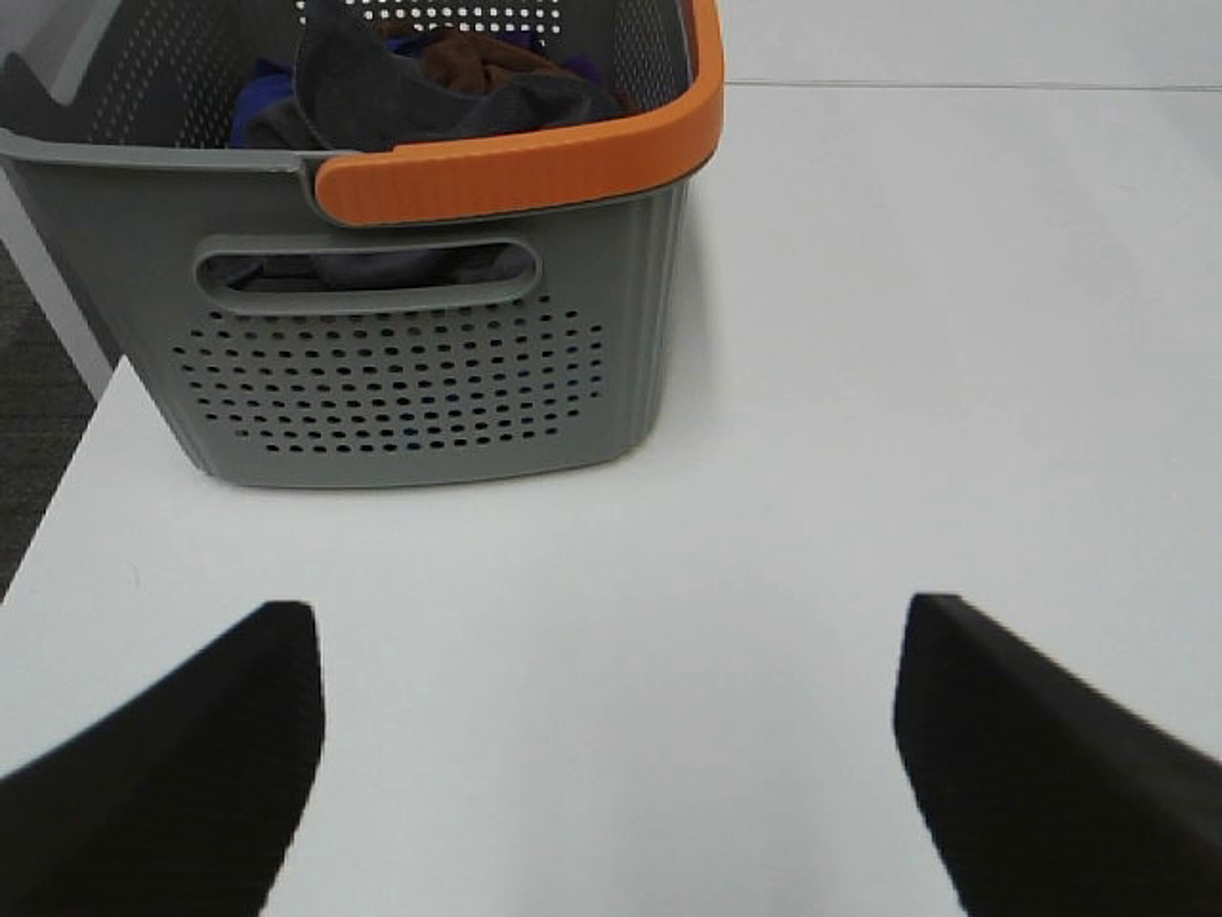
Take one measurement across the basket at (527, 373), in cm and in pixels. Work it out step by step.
Real size ~ 22.6 cm
Opposite edges: (46, 243), (674, 243)
Size in pixels = 674 - 46 = 628 px
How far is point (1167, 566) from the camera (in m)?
0.427
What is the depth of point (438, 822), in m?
0.350
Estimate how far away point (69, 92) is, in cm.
39.3
